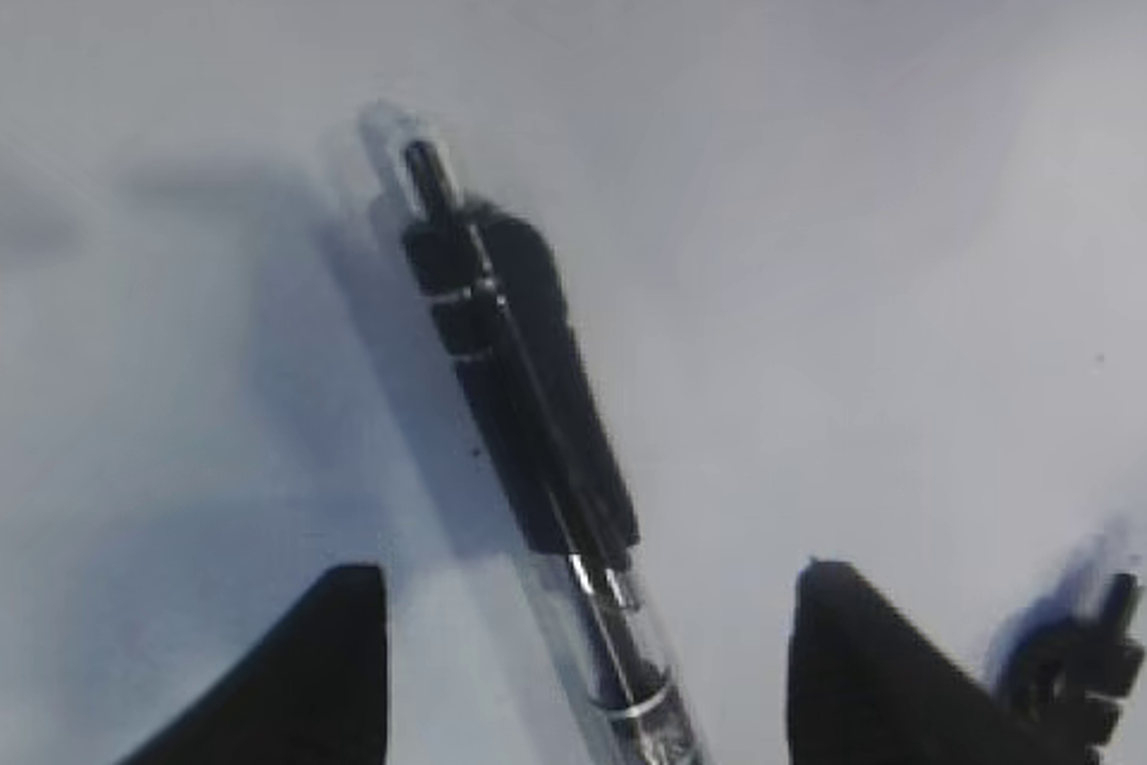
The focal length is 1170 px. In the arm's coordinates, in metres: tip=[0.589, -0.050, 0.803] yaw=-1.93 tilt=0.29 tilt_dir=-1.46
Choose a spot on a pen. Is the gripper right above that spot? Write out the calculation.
Pen: at (481, 264)
Going straight down, the gripper lands at: (541, 557)
Error right in the image ≈ -0.007 m
Error up in the image ≈ 0.036 m
Image right, in the arm's axes = (cos(yaw), sin(yaw)) = (cos(-1.93), sin(-1.93)) = (-0.352, -0.936)
Image up, in the arm's axes = (-sin(yaw), cos(yaw)) = (0.936, -0.352)
Move = error right * image right + error up * image up = -0.007 * (-0.352, -0.936) + 0.036 * (0.936, -0.352) = (0.036, -0.006) m
New position = tip + move = (0.589, -0.050) + (0.036, -0.006) = (0.625, -0.056) m
Length of the move = sqrt(0.036^2 + (-0.006)^2) = 0.036 m
Lined up (within 0.02 m)? 0.036 >= 0.02, so no
